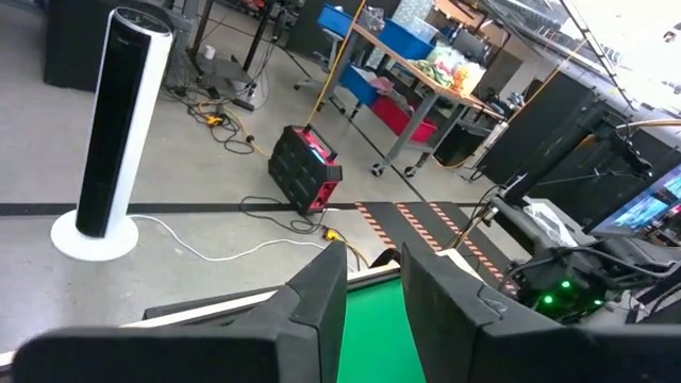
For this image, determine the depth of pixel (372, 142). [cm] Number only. 402
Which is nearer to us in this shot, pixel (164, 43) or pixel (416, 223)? pixel (164, 43)
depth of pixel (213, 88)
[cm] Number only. 300
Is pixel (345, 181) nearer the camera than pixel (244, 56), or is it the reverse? pixel (345, 181)
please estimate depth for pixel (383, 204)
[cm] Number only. 299
